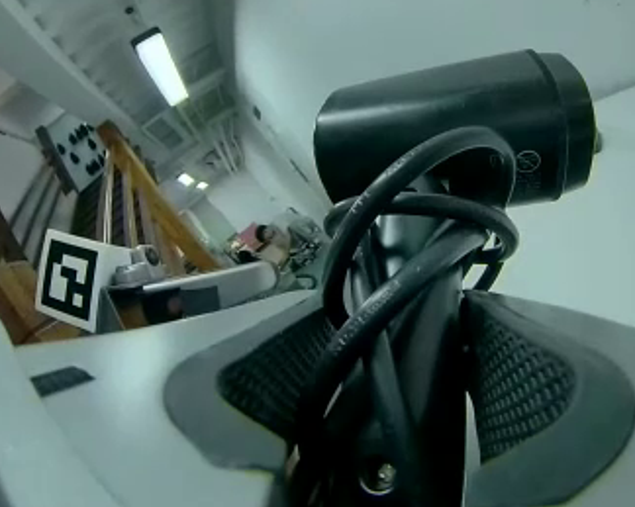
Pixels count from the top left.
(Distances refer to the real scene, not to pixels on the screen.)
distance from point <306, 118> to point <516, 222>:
1.9m
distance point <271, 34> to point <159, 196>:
1.6m
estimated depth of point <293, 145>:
2.8m
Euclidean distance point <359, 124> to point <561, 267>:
0.4m
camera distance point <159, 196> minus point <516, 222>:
2.0m
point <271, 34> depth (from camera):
1.5m
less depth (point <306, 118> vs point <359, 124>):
Point <359, 124>
